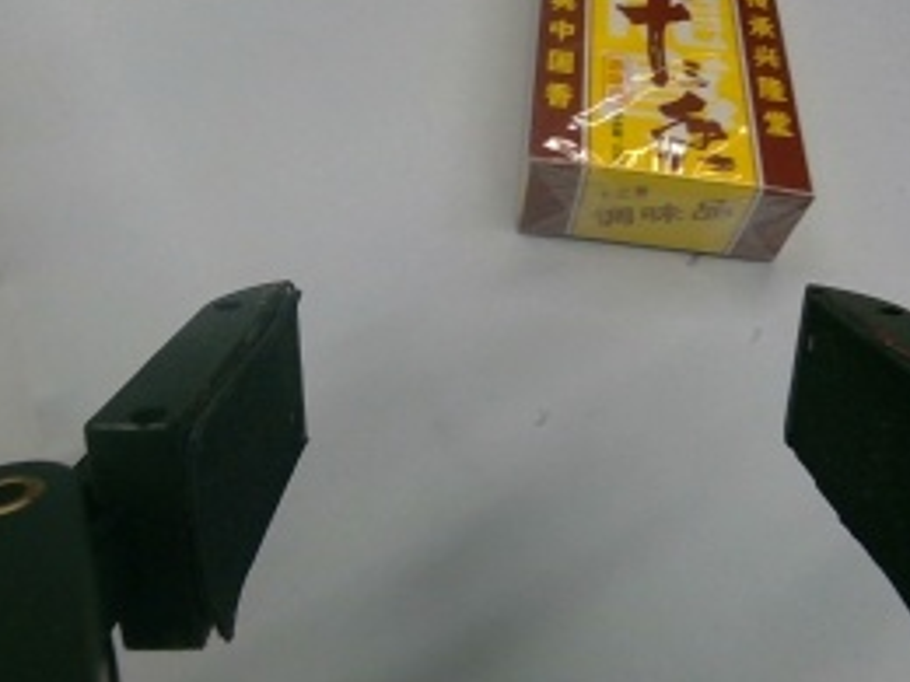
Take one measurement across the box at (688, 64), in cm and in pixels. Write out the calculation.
Real span ≈ 5.7 cm
Edge pixels: (536, 51), (787, 73)
Span in pixels = sqrt((787 - 536)^2 + (73 - 51)^2) = 252 px
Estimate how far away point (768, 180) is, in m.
0.154
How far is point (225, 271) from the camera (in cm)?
16.1
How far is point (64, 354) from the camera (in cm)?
14.8
